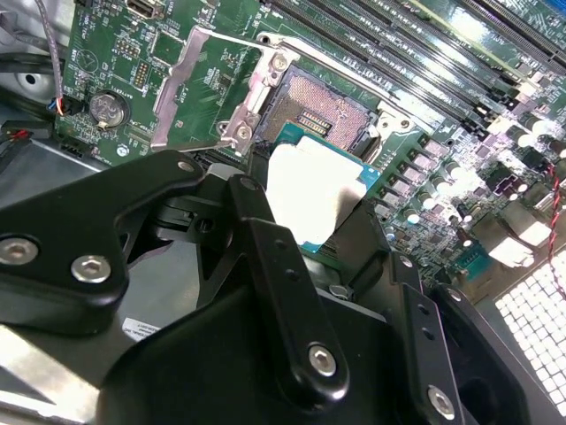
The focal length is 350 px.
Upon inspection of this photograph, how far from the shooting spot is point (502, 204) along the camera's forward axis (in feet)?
0.765

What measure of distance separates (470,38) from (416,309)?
0.157m

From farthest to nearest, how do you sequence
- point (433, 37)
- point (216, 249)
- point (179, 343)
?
point (433, 37)
point (216, 249)
point (179, 343)

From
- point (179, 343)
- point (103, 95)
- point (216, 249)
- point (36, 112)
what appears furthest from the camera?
point (36, 112)

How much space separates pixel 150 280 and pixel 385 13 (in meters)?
0.183

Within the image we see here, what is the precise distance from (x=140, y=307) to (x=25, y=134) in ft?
0.417

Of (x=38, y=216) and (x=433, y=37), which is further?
(x=433, y=37)

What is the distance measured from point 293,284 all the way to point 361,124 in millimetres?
153

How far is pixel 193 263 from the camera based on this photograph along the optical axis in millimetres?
211

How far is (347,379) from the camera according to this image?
6.2 cm

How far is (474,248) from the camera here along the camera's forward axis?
253 millimetres

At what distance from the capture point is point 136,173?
91 mm

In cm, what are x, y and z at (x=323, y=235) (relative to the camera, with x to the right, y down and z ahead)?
(1.9, 1.2, 16.2)

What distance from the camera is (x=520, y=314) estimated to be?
21.5 cm

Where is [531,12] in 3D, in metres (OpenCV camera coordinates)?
(0.124, -0.098, 0.173)

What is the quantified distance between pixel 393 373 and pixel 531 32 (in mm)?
190

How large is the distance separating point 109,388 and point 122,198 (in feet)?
0.139

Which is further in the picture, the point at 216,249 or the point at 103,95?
the point at 103,95

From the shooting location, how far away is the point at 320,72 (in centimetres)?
19.3

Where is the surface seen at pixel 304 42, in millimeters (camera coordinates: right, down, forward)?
(12, -89, 185)

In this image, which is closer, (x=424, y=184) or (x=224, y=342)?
(x=224, y=342)

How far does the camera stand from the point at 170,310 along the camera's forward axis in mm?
179

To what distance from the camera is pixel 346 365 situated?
0.210 ft
